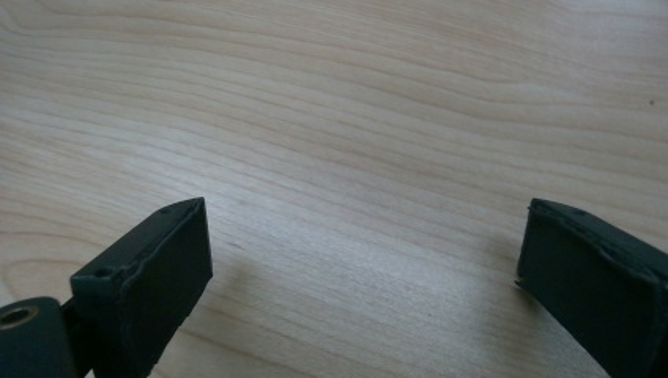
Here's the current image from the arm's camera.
### Give me the direct distance from the point at (x=90, y=155) to the point at (x=497, y=200).
1: 31.2 cm
2: 6.8 cm
3: 14.5 cm
3

### Please report the distance between the lens and the point at (x=486, y=322).
1: 9.3 cm
2: 5.3 cm
3: 1.7 cm
4: 3.0 cm
1

### What's the depth to the point at (x=90, y=155)?
1: 46.4 cm
2: 12.7 cm
3: 88.6 cm
4: 24.3 cm
2

